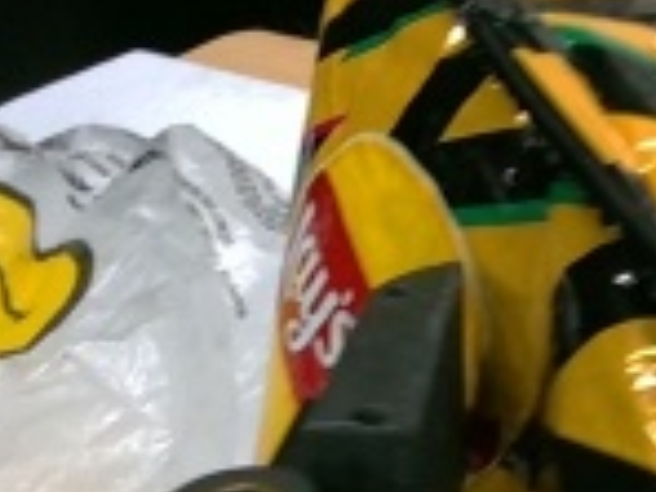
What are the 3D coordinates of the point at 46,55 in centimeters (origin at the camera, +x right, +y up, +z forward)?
(-39.2, 27.6, 154.2)

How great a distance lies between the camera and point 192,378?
228mm

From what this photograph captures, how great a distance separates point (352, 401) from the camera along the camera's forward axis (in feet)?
0.250

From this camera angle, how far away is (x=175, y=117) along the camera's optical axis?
0.583 m

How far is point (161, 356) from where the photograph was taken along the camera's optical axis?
228 mm

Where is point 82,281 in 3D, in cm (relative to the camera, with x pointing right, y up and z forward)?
(-6.4, -1.0, 28.2)

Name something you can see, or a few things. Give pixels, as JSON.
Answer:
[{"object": "yellow-and-black foil chip bag", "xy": [574, 299]}]

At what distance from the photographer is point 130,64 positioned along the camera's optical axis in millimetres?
669

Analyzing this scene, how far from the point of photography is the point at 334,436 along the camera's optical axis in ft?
0.239

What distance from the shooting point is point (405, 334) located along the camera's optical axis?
86 mm

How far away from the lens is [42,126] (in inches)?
23.82
